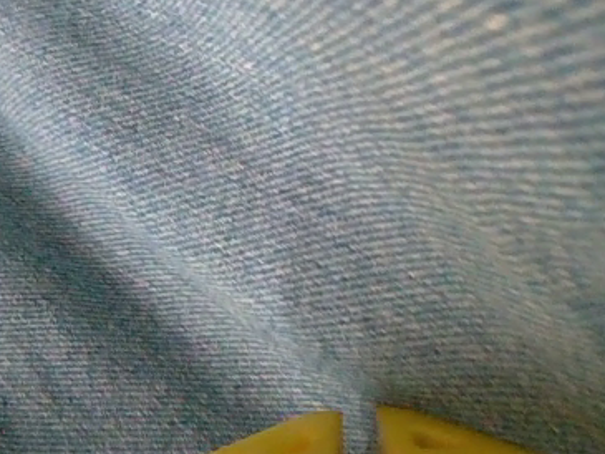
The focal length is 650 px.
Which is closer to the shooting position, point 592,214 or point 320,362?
point 592,214

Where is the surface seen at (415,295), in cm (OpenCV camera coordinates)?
(1.4, 0.9, 8.0)

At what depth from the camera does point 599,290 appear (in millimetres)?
60

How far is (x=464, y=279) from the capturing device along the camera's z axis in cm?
7.5

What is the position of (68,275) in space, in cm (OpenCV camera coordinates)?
(-4.6, 1.0, 13.3)

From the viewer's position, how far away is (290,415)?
0.100 m

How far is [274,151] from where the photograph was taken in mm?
92

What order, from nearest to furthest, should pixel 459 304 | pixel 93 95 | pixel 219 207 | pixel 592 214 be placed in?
pixel 592 214
pixel 459 304
pixel 219 207
pixel 93 95

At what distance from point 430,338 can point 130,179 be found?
6.4 centimetres

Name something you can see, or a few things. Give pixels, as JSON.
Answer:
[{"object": "denim", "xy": [400, 96]}]

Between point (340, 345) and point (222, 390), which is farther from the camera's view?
point (222, 390)

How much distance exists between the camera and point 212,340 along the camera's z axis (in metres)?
0.110

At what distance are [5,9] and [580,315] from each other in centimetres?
12.6

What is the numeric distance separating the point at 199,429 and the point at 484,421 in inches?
1.99

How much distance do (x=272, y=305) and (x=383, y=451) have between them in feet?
0.085

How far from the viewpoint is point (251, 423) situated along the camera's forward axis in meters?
0.104

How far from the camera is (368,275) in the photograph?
8.4 centimetres

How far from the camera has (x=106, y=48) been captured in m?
0.119
